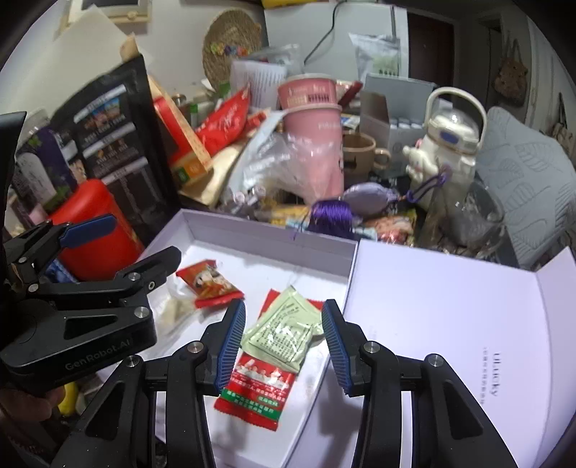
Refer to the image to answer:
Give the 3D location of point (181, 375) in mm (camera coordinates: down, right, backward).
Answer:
(44, -34, -60)

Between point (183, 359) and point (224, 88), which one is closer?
point (183, 359)

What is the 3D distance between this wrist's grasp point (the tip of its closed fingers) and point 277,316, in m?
0.07

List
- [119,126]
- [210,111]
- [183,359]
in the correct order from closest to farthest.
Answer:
[183,359] < [119,126] < [210,111]

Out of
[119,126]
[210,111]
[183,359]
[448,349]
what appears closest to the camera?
[183,359]

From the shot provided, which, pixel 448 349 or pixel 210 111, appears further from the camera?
pixel 210 111

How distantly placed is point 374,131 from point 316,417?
1.301ft

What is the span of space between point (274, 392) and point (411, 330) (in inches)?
4.74

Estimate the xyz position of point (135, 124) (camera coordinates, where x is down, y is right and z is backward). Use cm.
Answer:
(-14.4, -17.5, -19.0)

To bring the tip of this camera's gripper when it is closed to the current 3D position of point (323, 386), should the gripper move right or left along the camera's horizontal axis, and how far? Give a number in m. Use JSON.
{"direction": "right", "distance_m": 0.024}

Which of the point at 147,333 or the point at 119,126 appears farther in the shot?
the point at 119,126

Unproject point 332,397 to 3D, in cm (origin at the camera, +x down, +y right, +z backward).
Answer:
(9.5, 3.1, -11.2)

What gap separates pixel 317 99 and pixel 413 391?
29.3 centimetres

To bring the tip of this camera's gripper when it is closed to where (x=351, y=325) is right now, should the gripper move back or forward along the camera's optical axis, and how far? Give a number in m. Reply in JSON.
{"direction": "back", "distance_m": 0.038}

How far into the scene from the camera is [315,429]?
99mm

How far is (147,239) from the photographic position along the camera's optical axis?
280 mm

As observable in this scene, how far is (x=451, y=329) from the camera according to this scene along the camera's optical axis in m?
0.12

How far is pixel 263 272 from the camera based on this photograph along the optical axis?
253mm

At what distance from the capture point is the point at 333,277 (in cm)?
23.7

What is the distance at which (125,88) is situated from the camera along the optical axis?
159 millimetres

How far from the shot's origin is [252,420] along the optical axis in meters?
0.14

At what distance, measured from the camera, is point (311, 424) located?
0.10 m

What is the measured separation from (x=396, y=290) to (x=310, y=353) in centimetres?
9.4

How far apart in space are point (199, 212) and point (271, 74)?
0.846 feet

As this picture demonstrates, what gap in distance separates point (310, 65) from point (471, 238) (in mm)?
781

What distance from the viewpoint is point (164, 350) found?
19.7cm

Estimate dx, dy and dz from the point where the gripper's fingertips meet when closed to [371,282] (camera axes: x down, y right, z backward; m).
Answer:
(-0.008, 0.069, -0.036)
